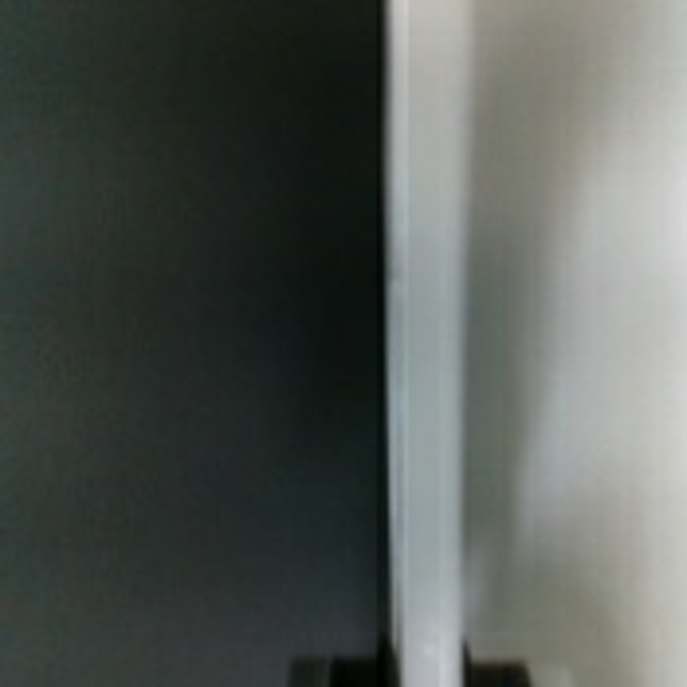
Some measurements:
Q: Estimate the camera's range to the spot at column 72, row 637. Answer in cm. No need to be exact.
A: 13 centimetres from the camera.
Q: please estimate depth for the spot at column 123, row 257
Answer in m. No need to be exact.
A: Around 0.12 metres.
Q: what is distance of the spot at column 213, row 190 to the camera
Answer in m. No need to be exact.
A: Close to 0.12 metres.
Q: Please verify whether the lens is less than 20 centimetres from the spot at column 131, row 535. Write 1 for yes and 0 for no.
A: 1
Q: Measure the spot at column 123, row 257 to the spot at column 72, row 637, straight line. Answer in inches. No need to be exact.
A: 2 inches or so.
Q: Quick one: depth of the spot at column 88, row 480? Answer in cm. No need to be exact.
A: About 13 centimetres from the camera.
